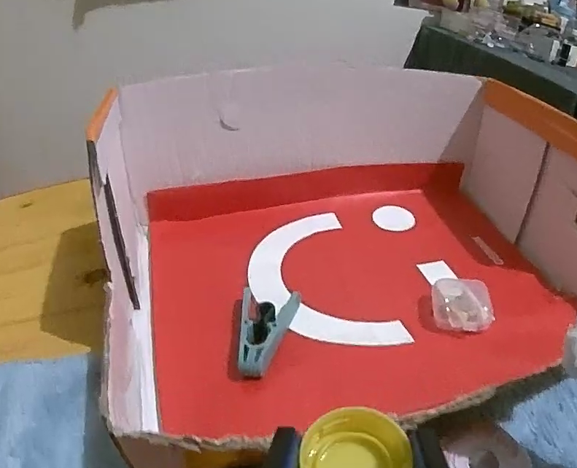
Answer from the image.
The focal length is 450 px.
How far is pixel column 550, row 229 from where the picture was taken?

27.6 cm.

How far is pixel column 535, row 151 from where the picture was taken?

28.2 cm.

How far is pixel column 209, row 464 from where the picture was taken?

15.2 cm.

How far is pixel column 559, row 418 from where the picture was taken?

18.5 cm.

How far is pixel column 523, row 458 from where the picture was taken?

14.9 cm.

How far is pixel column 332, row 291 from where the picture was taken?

26.6 cm.

